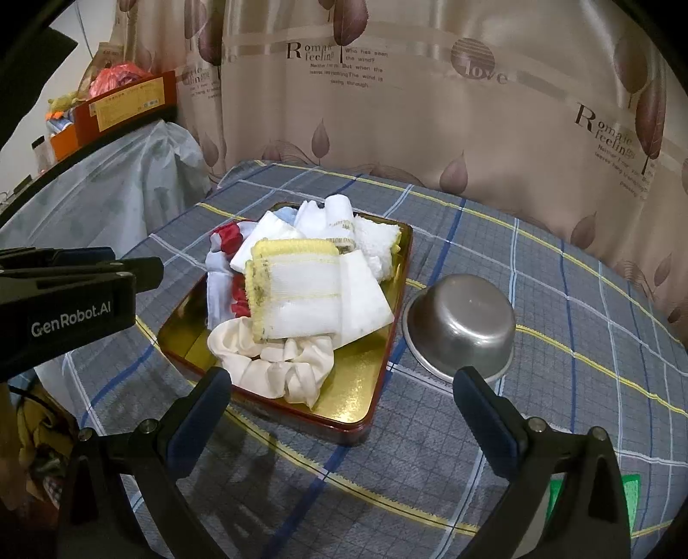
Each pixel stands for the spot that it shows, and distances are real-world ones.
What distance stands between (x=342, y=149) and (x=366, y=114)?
98mm

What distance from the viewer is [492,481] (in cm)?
14.2

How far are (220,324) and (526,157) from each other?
50.1 centimetres

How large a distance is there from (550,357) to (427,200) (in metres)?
0.33

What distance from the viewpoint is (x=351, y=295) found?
0.21 metres

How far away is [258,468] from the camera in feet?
0.50

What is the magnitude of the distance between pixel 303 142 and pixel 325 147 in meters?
0.06

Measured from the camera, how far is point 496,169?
36.9 cm

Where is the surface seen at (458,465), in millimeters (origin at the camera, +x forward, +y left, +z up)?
(157, -89, -134)

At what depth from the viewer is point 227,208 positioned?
408 mm

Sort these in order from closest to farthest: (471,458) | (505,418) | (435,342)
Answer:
(505,418) < (471,458) < (435,342)

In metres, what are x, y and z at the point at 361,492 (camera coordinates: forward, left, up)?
(0.146, -0.013, -0.141)

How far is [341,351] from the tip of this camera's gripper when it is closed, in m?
0.10

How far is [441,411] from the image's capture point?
0.630 feet

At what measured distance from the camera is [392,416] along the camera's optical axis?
190 mm

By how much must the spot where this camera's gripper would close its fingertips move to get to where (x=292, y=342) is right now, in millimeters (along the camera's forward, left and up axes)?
(66, 39, -2)

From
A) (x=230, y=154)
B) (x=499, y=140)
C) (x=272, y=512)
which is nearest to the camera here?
(x=272, y=512)

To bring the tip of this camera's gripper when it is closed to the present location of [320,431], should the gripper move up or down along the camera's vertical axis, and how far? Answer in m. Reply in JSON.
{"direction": "down", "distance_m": 0.056}

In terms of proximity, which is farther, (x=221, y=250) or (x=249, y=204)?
(x=249, y=204)

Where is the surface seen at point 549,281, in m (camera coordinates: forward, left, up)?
(0.310, -0.312, 0.015)

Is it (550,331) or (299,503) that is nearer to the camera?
(299,503)

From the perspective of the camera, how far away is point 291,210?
31.3cm

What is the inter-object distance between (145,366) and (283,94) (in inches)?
22.47

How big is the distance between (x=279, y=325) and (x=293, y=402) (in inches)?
2.23

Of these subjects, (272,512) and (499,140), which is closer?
(272,512)

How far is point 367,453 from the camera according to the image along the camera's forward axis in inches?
6.62

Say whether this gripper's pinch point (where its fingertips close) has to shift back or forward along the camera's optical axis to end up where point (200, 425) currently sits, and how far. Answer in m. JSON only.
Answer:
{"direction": "back", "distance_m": 0.057}
